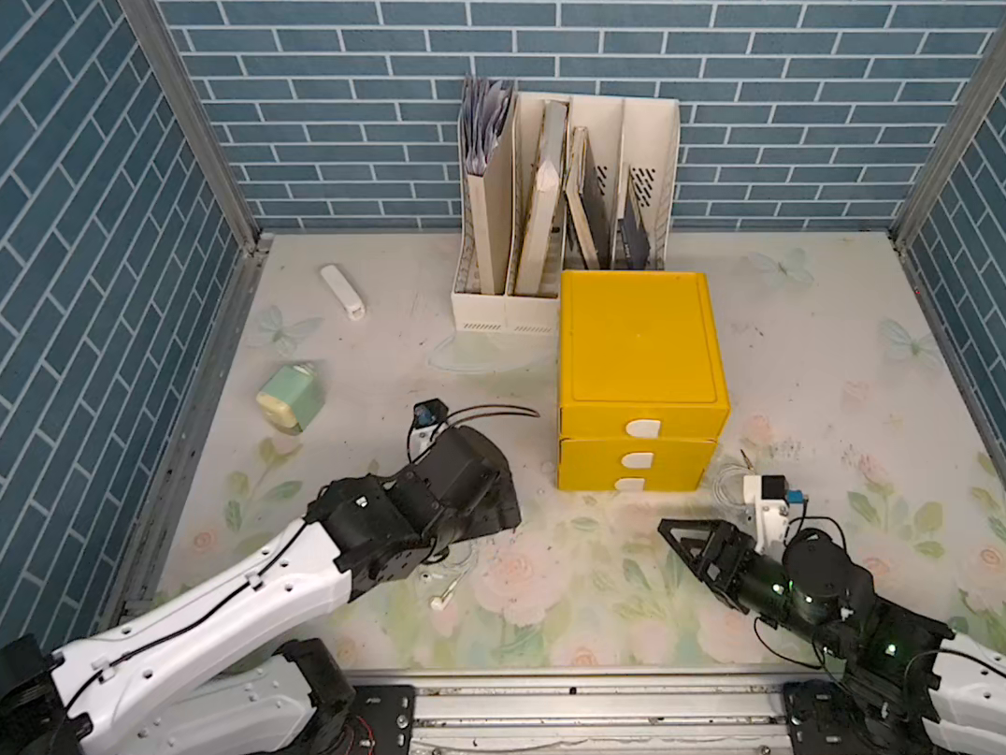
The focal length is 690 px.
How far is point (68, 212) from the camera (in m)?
0.801
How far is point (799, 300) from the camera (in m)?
1.166
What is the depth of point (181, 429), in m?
1.040
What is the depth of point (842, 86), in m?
1.051
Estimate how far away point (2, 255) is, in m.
0.704
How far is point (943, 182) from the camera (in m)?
1.164
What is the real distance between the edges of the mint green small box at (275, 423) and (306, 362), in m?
0.093
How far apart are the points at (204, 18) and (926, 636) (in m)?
1.127
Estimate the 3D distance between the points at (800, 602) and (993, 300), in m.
0.651
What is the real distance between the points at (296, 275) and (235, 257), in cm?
15.7
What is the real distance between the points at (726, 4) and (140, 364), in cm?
95.3
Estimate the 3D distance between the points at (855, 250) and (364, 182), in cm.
87.8
